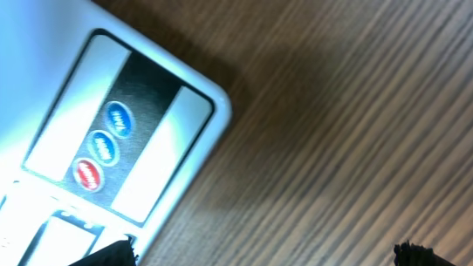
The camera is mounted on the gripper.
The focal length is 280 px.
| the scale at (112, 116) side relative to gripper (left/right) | Left. |
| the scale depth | 12 centimeters. |
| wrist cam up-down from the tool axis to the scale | Up 4 centimeters. |
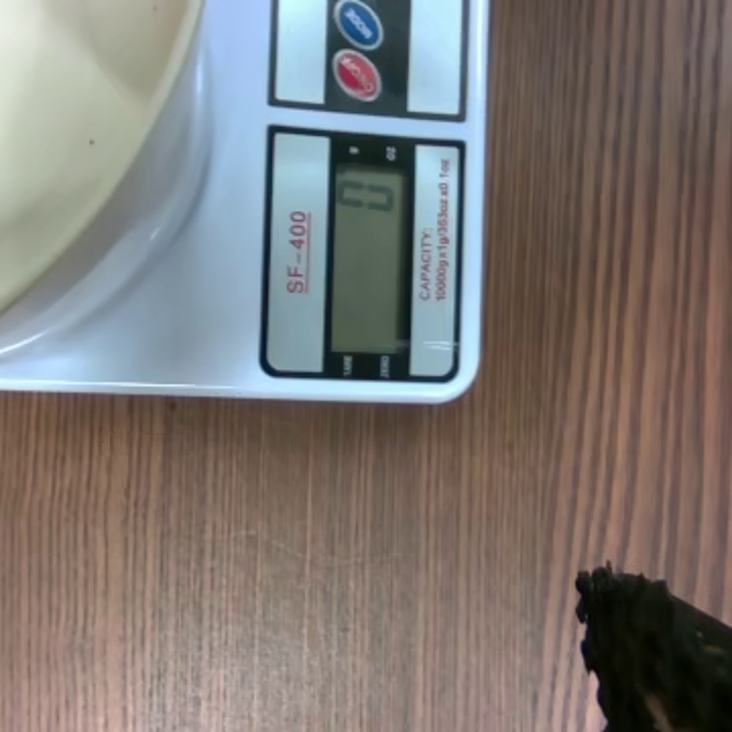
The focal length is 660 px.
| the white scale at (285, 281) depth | 18 centimeters. |
